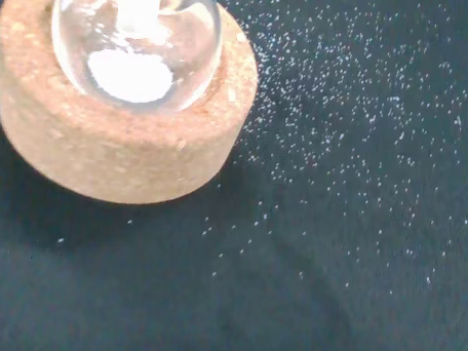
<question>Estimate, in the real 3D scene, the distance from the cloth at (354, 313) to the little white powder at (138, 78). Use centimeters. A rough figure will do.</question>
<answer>approx. 10 centimeters</answer>
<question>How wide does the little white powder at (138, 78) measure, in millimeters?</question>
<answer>approx. 13 millimeters</answer>
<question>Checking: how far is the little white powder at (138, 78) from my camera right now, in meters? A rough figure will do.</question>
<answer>approx. 0.18 meters</answer>
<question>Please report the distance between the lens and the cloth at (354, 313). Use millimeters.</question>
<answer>approx. 202 millimeters</answer>
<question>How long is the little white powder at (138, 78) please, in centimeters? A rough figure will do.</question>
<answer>approx. 2 centimeters</answer>
